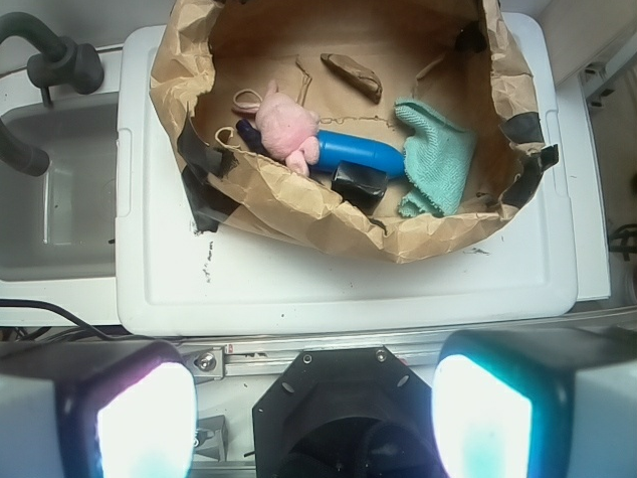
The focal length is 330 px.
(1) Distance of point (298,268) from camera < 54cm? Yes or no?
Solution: Yes
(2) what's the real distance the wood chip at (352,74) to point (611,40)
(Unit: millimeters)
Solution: 214mm
